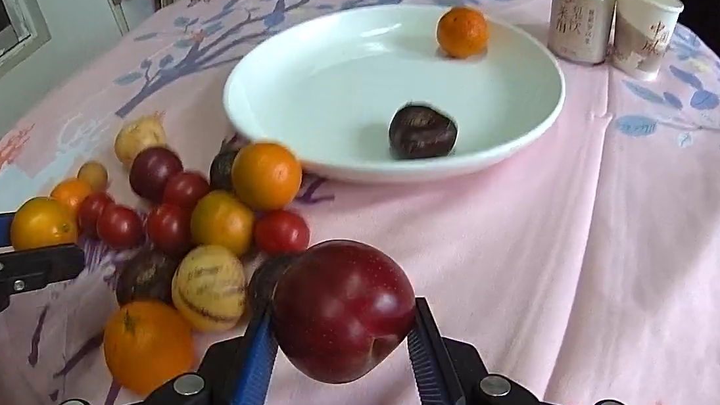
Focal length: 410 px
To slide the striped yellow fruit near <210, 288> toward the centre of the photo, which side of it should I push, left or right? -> Left.
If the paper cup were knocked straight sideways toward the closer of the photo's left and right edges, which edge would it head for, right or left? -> Right.
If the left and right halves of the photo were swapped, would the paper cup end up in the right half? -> No.
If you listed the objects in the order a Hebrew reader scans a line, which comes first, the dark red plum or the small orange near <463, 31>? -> The small orange.
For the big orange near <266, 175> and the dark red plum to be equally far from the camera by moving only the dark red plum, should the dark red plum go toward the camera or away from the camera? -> Away from the camera.
